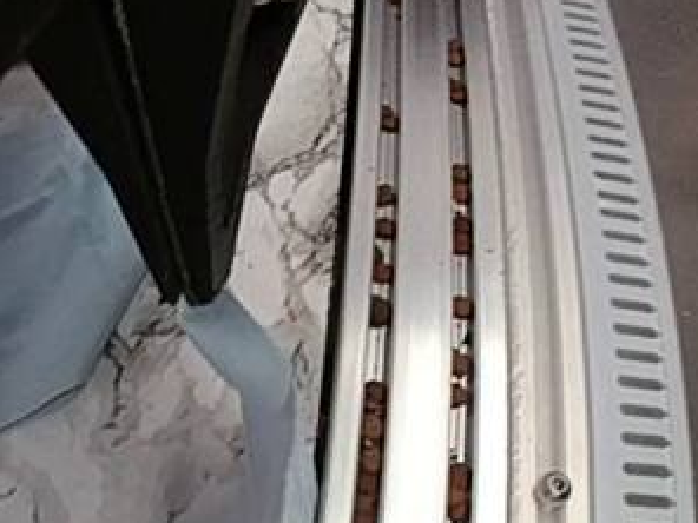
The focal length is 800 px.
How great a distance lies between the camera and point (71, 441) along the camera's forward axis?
241 millimetres

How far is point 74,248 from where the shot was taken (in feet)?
0.921

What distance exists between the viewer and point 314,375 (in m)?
0.261

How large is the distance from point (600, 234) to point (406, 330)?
0.093 m

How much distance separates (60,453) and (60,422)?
11mm

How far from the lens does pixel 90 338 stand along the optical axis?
261 mm

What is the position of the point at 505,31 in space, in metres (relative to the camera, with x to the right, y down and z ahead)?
(0.077, -0.112, 0.374)

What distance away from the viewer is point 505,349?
276 mm

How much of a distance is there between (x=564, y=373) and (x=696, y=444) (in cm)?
5.5

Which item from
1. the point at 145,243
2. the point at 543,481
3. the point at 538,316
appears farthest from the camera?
the point at 538,316

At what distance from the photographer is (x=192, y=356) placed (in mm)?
261

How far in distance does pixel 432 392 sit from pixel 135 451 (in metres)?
0.100

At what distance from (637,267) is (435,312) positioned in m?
0.086

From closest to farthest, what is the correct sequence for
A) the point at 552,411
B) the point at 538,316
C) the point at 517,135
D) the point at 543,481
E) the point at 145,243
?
the point at 145,243
the point at 543,481
the point at 552,411
the point at 538,316
the point at 517,135

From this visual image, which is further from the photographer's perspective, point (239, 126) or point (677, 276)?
point (677, 276)

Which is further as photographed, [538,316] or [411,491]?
[538,316]

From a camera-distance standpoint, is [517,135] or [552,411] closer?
[552,411]

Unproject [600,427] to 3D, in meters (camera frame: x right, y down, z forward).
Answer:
(0.087, 0.054, 0.260)

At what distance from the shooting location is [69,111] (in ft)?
0.422

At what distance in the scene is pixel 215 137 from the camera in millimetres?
132

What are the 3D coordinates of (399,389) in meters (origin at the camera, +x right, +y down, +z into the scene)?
(0.017, 0.042, 0.263)

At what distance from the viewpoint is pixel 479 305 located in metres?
0.286

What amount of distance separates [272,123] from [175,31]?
0.205 m
